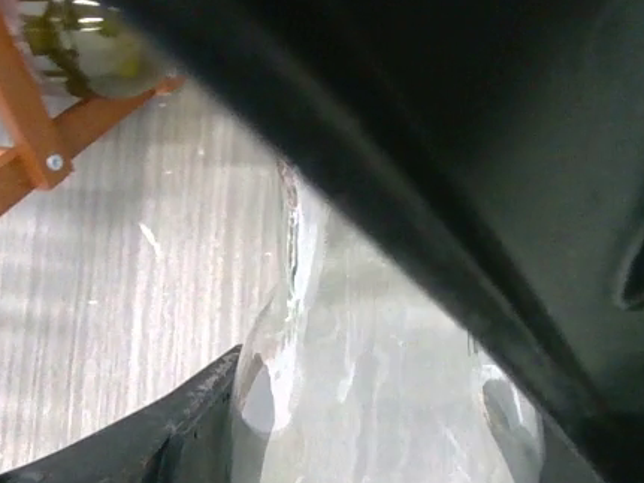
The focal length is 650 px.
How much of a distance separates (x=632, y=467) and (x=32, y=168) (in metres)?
0.314

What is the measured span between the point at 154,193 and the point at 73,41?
0.113m

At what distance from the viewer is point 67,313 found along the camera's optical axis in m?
0.426

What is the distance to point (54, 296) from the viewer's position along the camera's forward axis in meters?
0.432

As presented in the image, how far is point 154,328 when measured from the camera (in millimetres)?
400

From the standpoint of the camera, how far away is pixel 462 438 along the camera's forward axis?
0.092 meters

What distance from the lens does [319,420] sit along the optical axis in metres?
0.097

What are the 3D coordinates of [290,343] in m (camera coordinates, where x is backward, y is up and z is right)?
(-0.099, -0.016, -0.005)

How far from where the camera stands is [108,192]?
16.77 inches

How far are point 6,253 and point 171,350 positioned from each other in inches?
5.61

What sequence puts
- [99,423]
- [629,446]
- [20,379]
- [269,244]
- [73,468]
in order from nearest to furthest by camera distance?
[629,446] < [73,468] < [269,244] < [99,423] < [20,379]

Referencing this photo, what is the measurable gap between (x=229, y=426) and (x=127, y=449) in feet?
0.099

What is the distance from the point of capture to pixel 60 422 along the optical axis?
417 mm

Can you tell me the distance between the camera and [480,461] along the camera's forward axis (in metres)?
0.092

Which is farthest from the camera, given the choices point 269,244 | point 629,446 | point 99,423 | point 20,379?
point 20,379

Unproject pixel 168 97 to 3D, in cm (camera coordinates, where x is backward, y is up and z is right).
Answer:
(-41.8, 8.8, -9.3)

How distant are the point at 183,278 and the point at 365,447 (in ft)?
1.035

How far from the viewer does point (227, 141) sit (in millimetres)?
398

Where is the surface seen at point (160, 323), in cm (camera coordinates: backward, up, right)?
(-39.9, -5.0, -9.6)

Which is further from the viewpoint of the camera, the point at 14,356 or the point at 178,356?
the point at 14,356

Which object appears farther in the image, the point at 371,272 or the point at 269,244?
the point at 269,244

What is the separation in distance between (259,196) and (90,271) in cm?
12.4
